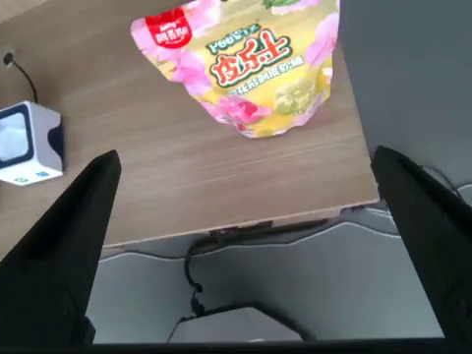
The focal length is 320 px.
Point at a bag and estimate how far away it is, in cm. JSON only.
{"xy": [245, 49], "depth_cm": 28.6}
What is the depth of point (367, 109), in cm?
109.2
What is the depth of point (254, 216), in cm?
40.9
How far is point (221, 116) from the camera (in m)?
0.396
